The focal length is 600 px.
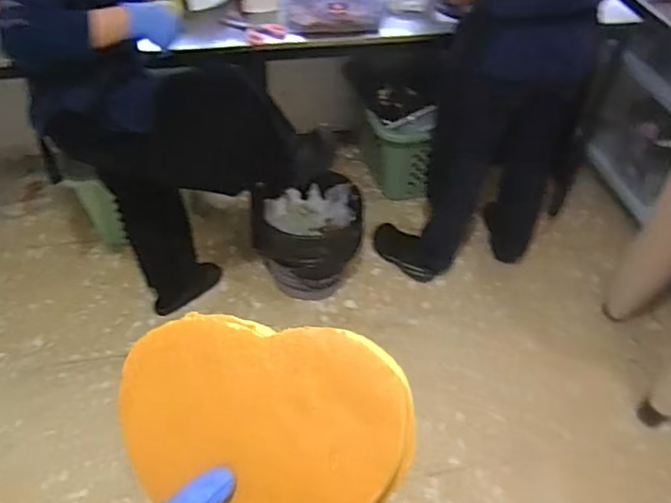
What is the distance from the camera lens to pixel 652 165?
196.2 cm

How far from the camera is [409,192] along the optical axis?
2.111 meters

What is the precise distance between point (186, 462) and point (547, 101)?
1640 mm

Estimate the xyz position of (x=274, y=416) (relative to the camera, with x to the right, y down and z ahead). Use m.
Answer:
(-0.033, 0.089, 0.323)

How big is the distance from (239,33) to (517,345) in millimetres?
1164

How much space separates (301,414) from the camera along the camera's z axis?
320 mm

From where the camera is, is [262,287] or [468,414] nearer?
[468,414]

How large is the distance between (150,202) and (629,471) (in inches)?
58.17

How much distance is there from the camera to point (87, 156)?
1.634 meters

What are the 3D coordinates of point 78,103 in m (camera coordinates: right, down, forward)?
(-0.525, -0.303, 1.230)

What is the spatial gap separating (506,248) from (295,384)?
1.792m

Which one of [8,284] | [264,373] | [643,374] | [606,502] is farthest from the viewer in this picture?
[8,284]

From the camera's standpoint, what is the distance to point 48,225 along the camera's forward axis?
204.4 centimetres

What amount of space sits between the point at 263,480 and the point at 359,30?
1.476 meters

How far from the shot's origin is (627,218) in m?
2.155

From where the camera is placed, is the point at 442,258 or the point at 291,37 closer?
the point at 291,37

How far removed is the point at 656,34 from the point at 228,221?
1444mm

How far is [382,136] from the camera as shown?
193.4 cm

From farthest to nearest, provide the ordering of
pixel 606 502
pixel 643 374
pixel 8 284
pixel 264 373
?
pixel 8 284
pixel 643 374
pixel 606 502
pixel 264 373

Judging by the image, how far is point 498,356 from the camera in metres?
1.747

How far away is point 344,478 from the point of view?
312 millimetres

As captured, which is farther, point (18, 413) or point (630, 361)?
point (630, 361)

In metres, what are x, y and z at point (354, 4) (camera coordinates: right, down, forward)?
(0.049, -0.643, 1.570)
